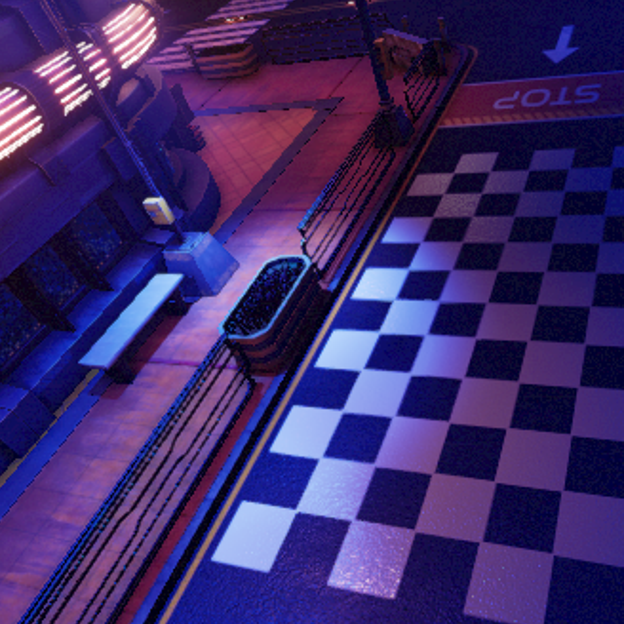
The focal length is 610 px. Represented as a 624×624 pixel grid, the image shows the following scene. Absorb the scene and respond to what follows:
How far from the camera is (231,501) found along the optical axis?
30.6 feet

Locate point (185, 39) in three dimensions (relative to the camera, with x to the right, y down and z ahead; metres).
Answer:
(-5.49, -12.65, 30.92)

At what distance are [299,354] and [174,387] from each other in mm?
2307

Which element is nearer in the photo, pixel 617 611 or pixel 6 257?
pixel 617 611

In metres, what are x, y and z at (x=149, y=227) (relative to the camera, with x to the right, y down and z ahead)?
(-3.38, -1.81, 14.46)

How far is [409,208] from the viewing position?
13.9 meters

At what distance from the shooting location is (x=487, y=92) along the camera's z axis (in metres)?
17.2

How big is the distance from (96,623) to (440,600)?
4512 millimetres

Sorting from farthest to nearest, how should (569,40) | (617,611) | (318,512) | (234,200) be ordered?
(569,40)
(234,200)
(318,512)
(617,611)

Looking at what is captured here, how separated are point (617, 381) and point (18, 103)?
1000cm

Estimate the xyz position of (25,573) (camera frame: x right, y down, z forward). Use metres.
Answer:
(-3.94, 3.76, 9.43)

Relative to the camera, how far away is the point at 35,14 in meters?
11.5

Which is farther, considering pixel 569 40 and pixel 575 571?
pixel 569 40

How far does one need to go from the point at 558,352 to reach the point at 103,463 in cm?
759

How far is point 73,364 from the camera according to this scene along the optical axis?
1237 cm

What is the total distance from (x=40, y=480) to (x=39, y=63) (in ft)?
22.5

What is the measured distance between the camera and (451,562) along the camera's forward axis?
7.33 meters

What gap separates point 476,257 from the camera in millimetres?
11736

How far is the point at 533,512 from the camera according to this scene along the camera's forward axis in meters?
7.40

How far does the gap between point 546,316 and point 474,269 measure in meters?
2.02

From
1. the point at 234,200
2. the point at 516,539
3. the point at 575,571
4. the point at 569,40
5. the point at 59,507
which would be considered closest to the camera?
the point at 575,571

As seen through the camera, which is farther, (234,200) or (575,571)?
(234,200)

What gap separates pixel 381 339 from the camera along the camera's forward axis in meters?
10.9
